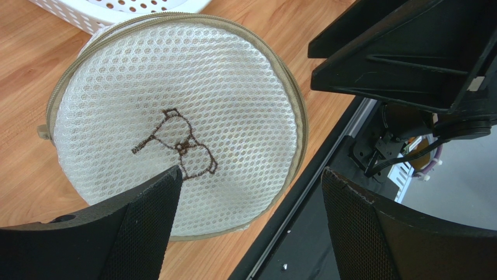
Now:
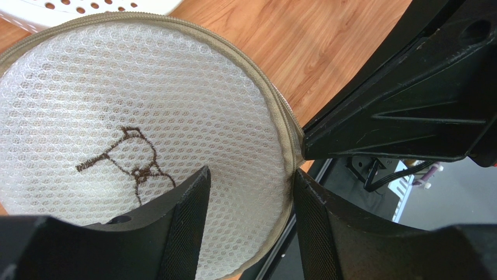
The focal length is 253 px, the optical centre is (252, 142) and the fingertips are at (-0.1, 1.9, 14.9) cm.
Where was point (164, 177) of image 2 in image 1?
[201, 147]
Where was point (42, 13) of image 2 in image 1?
[103, 12]
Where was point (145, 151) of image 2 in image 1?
[183, 127]
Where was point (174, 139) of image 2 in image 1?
[204, 113]
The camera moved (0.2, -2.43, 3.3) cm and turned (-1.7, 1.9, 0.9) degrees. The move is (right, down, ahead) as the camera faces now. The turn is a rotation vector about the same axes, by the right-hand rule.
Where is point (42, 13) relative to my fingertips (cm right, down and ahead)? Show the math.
In image 1: (103, 12)
Lens distortion: small
Corrected for the turn = (103, 12) rotated by (1.7, -1.9, -0.9) degrees = (87, 2)
Disparity in x = 87 − 42 = 45 px
Pixels from centre = 87 − 252 = -165 px
Depth = (focal length × move right − pixels from centre × move ahead) ÷ disparity = (253 × 0.2 − (-165) × 3.3) ÷ 45 = (50.6 − (-544.5)) ÷ 45 = 595.1 ÷ 45 = 13.2 cm
Right of the camera ≈ -11.1 cm
Down from the camera ≈ -6.8 cm
From the fingertips = (right, down, depth) − fingertips = (-11.1, -6.8, 13.2) − (-0.1, 1.9, 14.9) = (-11.0, -8.7, -1.7) cm
Is that point where the fingertips would close? no
